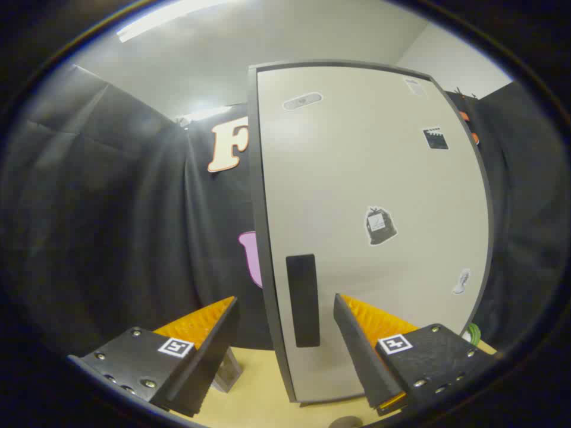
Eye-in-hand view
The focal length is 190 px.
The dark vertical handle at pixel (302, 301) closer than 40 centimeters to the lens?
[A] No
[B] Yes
B
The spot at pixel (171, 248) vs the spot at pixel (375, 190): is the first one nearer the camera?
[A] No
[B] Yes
A
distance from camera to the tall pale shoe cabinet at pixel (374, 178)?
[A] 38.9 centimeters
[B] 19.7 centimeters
B
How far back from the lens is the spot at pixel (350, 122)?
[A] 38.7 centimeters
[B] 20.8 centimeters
B
